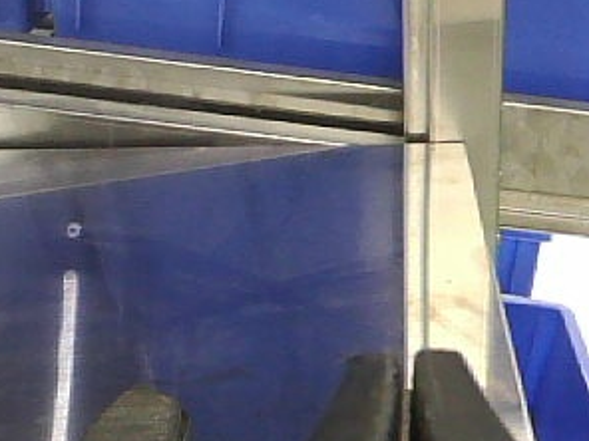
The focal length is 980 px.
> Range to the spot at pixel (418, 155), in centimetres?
Estimated at 62.0 centimetres.
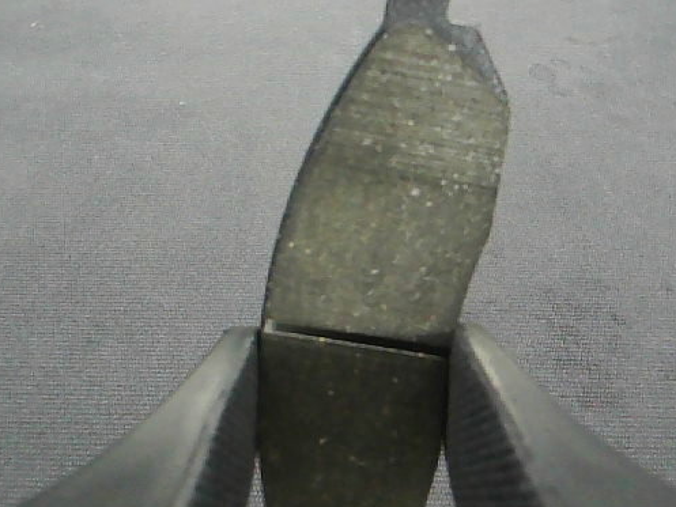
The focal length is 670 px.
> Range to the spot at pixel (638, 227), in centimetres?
Estimated at 39.6 centimetres.
